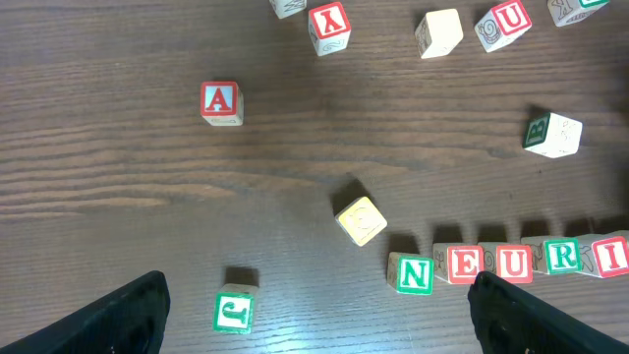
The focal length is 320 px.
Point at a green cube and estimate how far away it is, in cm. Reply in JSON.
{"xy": [234, 312], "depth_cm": 24.8}
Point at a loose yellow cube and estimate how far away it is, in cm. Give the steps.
Position in the image: (361, 218)
Edge pixels: (349, 205), (374, 236)
Size in the image = √((374 − 349)² + (236 − 205)²) = 40 px
Real size ≈ 3.3 cm
Depth = focal length × real size / size in the image = 320 × 3.3 / 40 = 26.4 cm
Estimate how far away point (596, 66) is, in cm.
31.9
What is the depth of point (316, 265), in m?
0.285
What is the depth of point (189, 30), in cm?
30.2
